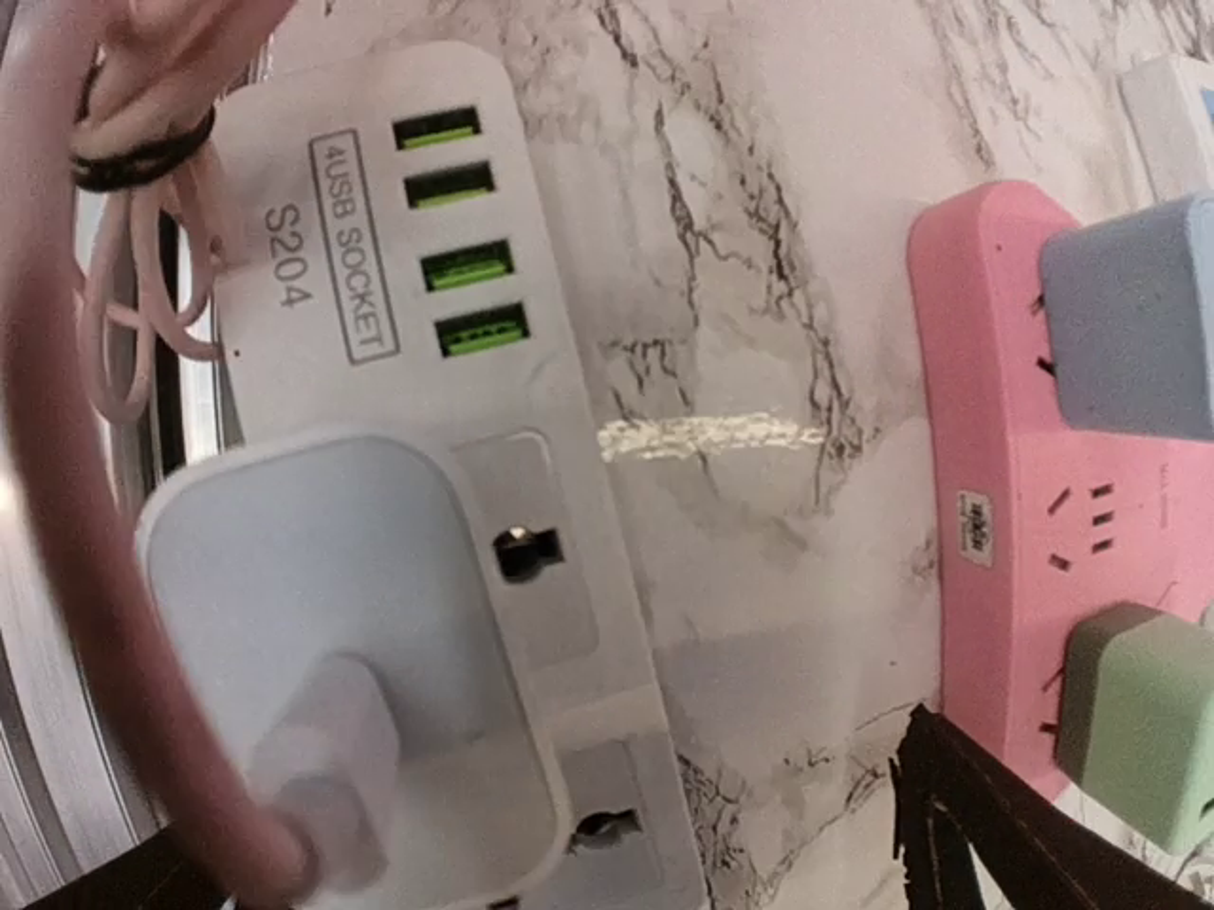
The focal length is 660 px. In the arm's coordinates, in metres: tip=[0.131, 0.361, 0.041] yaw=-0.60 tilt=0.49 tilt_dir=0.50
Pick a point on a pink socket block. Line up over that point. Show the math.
Pink socket block: at (1068, 522)
Going straight down, the gripper lands at: (598, 780)
Error right in the picture ≈ 0.104 m
Error up in the picture ≈ 0.035 m
Picture right, in the arm's axes = (cos(yaw), sin(yaw)) = (cos(-0.60), sin(-0.60)) = (0.825, -0.565)
Picture up, in the arm's axes = (-sin(yaw), cos(yaw)) = (0.565, 0.825)
Move = error right * picture right + error up * picture up = 0.104 * (0.825, -0.565) + 0.035 * (0.565, 0.825) = (0.106, -0.030) m
New position = tip + move = (0.131, 0.361) + (0.106, -0.030) = (0.237, 0.331) m
Length of the move = sqrt(0.106^2 + (-0.030)^2) = 0.110 m
Lined up to begin with (within 0.02 m)? 0.110 >= 0.02, so no
